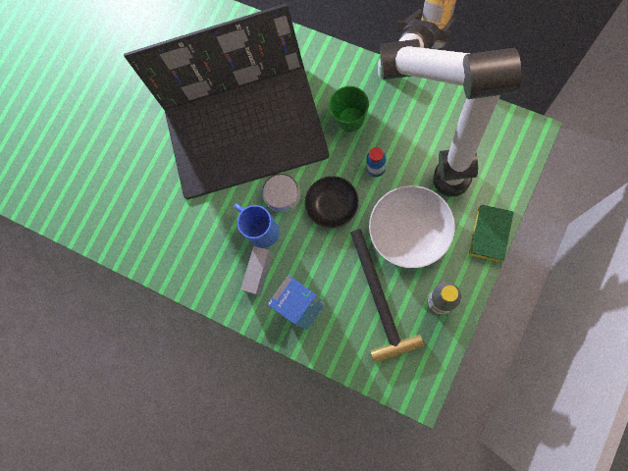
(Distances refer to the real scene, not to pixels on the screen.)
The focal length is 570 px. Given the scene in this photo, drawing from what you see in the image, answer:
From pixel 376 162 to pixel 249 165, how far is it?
0.303 m

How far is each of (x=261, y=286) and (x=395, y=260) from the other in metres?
0.300

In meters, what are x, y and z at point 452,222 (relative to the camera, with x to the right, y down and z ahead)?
(0.295, -0.028, 1.209)

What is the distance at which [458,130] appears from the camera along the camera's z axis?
1001mm

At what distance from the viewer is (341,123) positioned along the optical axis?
4.142 ft

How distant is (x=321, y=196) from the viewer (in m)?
1.303

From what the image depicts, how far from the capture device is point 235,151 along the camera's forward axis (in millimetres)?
1341

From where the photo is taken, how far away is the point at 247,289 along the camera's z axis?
122.8 cm

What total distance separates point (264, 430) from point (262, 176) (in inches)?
36.69

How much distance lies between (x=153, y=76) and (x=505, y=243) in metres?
0.849

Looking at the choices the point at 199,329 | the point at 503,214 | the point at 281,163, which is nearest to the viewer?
the point at 503,214

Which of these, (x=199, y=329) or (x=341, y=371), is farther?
(x=199, y=329)

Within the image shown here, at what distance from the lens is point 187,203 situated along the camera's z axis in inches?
52.77

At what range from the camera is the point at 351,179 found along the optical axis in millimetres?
1308

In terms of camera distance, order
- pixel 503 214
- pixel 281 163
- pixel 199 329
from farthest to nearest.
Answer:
pixel 199 329
pixel 281 163
pixel 503 214

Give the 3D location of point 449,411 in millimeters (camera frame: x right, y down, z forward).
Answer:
(429, 555, 1794)

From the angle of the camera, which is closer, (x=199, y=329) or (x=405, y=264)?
(x=405, y=264)

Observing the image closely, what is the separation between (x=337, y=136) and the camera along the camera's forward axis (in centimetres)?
133.3

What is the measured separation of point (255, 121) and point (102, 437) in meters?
1.231

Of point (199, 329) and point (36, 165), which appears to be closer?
point (36, 165)

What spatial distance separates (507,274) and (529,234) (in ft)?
0.506

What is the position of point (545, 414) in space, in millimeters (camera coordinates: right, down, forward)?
(517, 401, 1273)

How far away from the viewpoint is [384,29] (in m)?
1.848
